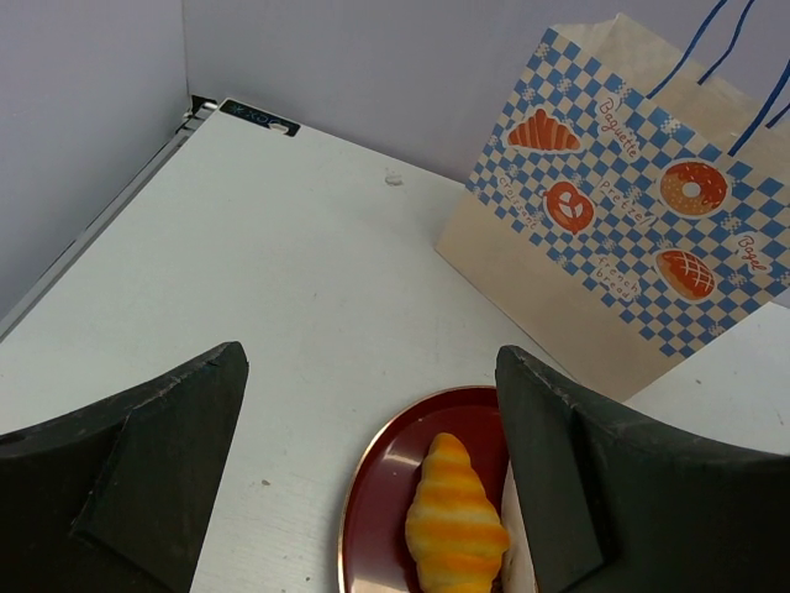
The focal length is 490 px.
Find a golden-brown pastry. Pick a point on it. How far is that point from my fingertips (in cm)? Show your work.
Where the fingertips would meet: pixel (368, 355), depth ≈ 14.9 cm
Golden-brown pastry: pixel (457, 536), depth ≈ 36.0 cm
Ahead = object depth − fingertip depth = 36.0 − 14.9 = 21.1 cm
Right of the fingertips ≈ 5.9 cm
Down from the fingertips ≈ 15.9 cm
Distance = √(ahead² + right² + down²) = √(21.1² + 5.9² + 15.9²) = 27.1 cm
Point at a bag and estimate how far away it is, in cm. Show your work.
Position in the image: (612, 222)
Edges: (524, 73), (769, 300)
Size in the image = √((769 − 524)² + (300 − 73)²) = 334 px
True size ≈ 27.9 cm
Distance = focal length × true size ÷ size in the image = 490 × 27.9 ÷ 334 = 40.9 cm
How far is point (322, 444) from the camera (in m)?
0.428
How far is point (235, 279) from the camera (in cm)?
50.8
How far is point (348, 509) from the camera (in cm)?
38.4
